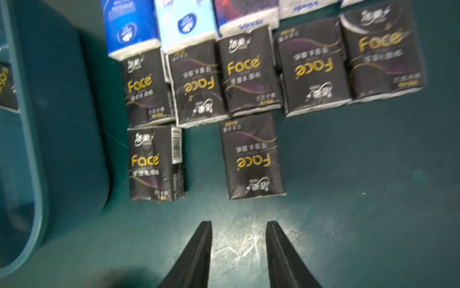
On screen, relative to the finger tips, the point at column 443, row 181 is higher.
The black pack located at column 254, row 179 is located 5 centimeters from the end effector's fingertips.
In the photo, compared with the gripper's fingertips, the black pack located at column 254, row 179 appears higher.
